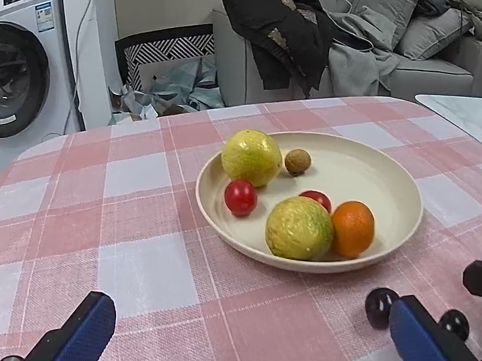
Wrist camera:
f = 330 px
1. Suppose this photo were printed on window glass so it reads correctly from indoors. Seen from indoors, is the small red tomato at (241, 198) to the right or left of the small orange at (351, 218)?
Left
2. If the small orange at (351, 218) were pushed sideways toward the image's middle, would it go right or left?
Left
